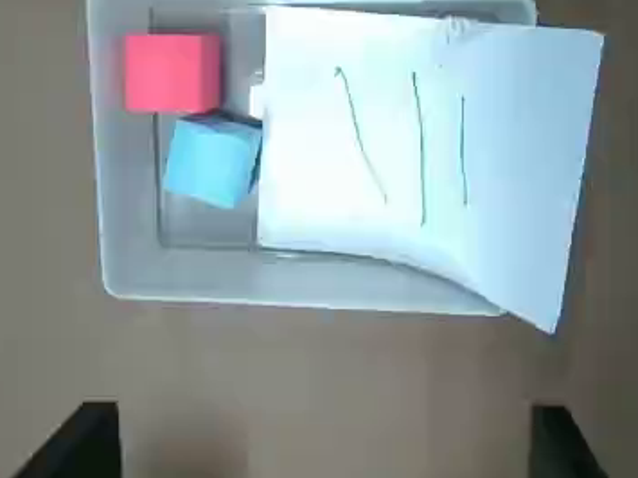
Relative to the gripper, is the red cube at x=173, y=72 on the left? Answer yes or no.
Yes
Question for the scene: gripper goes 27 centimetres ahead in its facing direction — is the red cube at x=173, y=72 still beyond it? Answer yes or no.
Yes
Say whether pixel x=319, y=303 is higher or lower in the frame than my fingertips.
Pixel x=319, y=303 is higher in the frame.
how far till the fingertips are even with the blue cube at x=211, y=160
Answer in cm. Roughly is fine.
Roughly 41 centimetres.
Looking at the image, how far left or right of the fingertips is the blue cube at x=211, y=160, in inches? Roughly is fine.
Should be 5 inches left.
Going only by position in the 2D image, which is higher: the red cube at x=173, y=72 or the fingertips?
In the 2D image, the red cube at x=173, y=72 appears higher than the fingertips.
